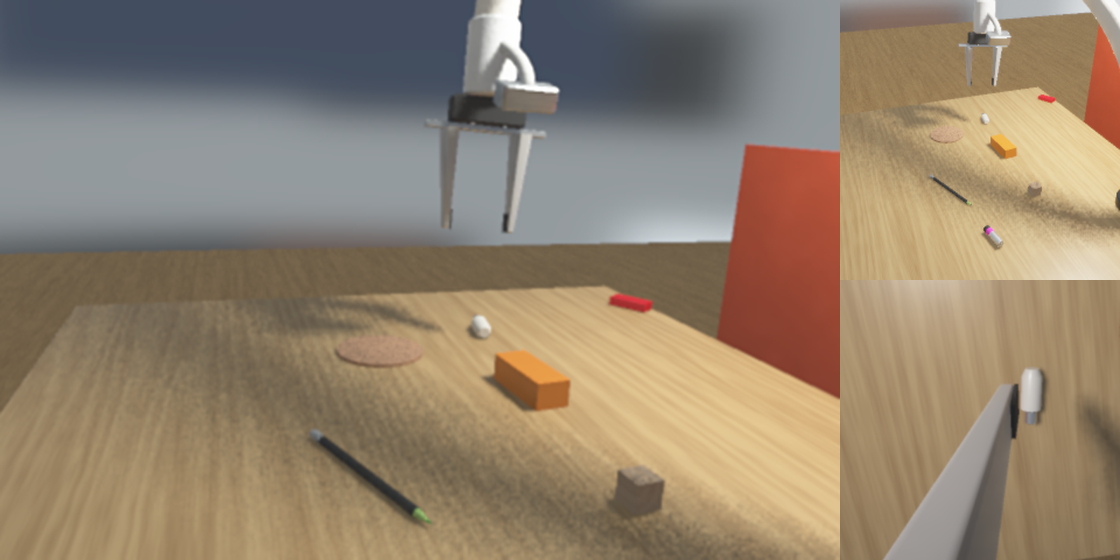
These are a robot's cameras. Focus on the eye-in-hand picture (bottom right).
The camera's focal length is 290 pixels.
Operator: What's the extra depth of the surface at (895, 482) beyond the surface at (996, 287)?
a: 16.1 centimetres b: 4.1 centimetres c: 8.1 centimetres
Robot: c
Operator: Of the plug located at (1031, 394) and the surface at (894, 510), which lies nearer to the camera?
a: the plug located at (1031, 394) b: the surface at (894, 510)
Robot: a
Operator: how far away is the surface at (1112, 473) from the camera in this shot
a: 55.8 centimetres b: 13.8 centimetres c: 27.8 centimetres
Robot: c
